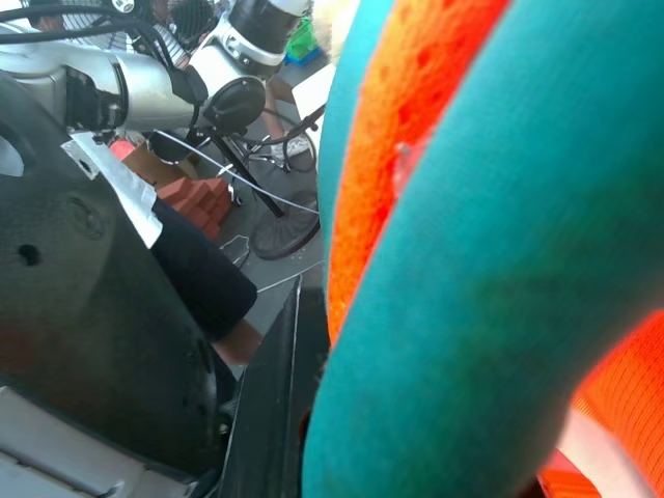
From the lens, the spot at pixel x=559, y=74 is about 4.5 cm away.
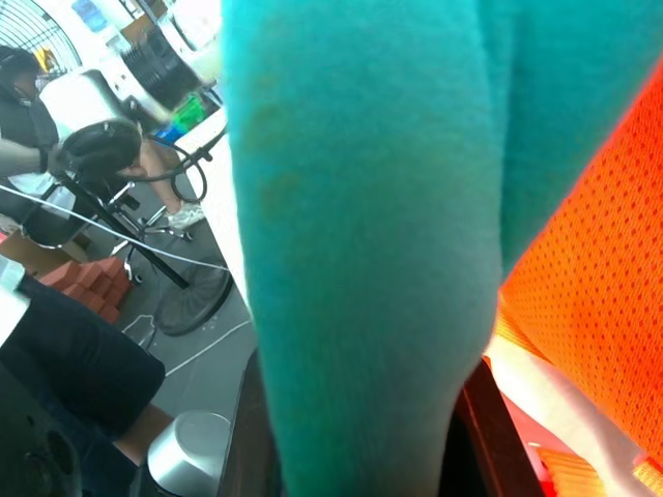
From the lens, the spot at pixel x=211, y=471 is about 36.1 cm away.
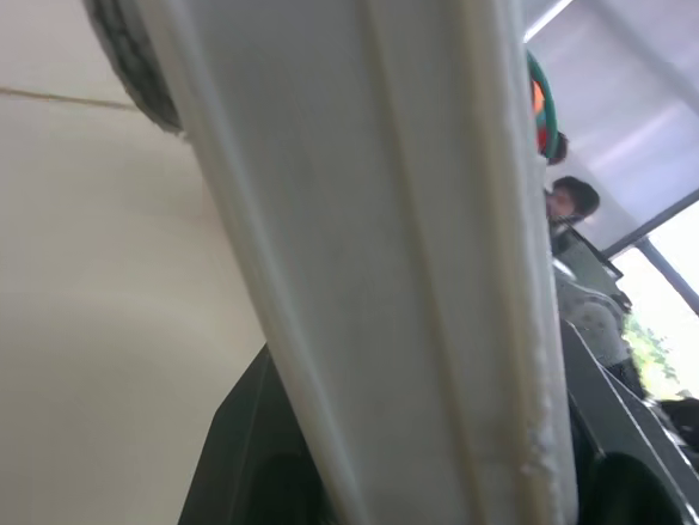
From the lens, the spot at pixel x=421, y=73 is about 4.7 cm away.
